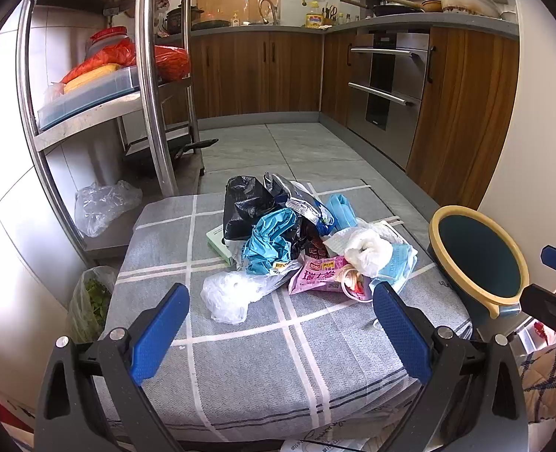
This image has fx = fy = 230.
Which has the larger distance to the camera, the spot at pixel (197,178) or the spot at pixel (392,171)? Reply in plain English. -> Seen from the camera, of the spot at pixel (197,178) and the spot at pixel (392,171) the further one is the spot at pixel (392,171).
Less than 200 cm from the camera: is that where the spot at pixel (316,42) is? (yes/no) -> yes
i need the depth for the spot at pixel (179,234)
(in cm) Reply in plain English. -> The spot at pixel (179,234) is at a depth of 37.1 cm.
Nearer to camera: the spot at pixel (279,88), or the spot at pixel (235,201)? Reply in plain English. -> Of the spot at pixel (279,88) and the spot at pixel (235,201), the camera is closer to the spot at pixel (235,201).
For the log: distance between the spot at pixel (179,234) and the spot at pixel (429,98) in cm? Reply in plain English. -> Taking depth into account, the spot at pixel (179,234) and the spot at pixel (429,98) are 88.4 cm apart.
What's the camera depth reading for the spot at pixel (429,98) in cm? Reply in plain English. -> The spot at pixel (429,98) sits 59.2 cm from the camera.
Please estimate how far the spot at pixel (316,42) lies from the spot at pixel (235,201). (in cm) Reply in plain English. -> In the real scene, the spot at pixel (316,42) and the spot at pixel (235,201) are separated by 166.6 cm, point to point.
